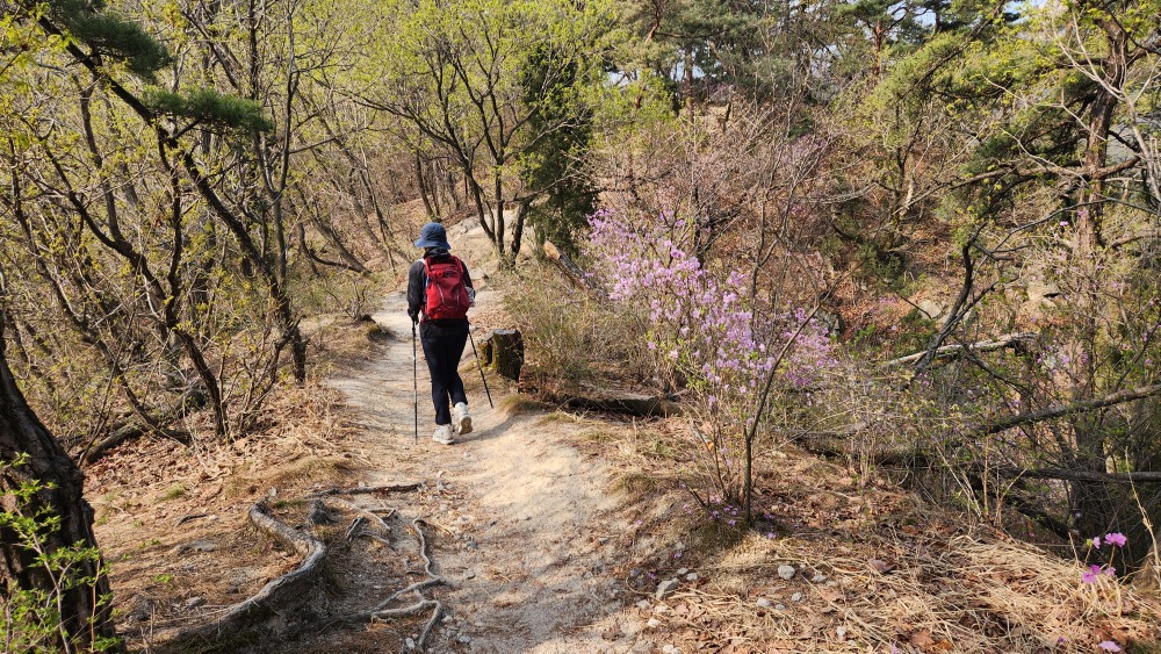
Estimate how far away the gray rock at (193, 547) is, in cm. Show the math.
Edge pixels: (174, 549), (218, 545)
Physical size ≈ 26.7 cm
Size in the image = √((218 − 174)² + (549 − 545)²) = 44 px
Focal length ≈ 580 px
Depth = focal length × physical size ÷ size in the image = 580 × 26.7 ÷ 44 = 352.0 cm
